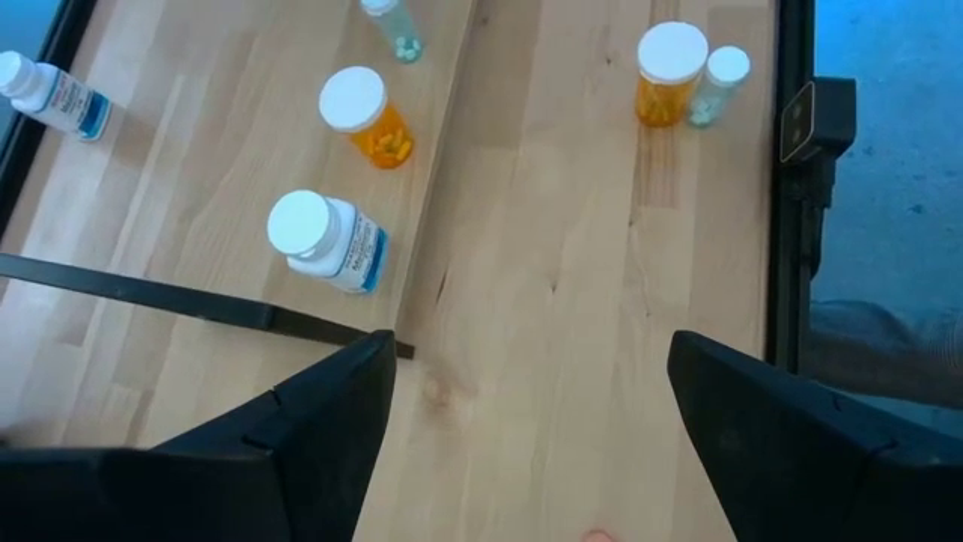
Question: Hey, can you tell whether the small white-capped bottle located at (402, 38) is left or right of the gripper in this picture?
Answer: Left

Question: With respect to the image's vertical axis, is the tiny bottle located at (333, 241) displaced down or up from the orange bottle located at (355, 107)?
Answer: Down

Question: Which lateral direction decreases the gripper's distance from the tiny bottle located at (333, 241)?
Answer: Left

Question: Using the wrist camera's axes, express the position of the orange bottle located at (355, 107) relative to the small white-capped bottle located at (402, 38) as left/right, up/down and forward/back distances.
Answer: 1.9 cm to the left; 7.5 cm down; 6.2 cm back

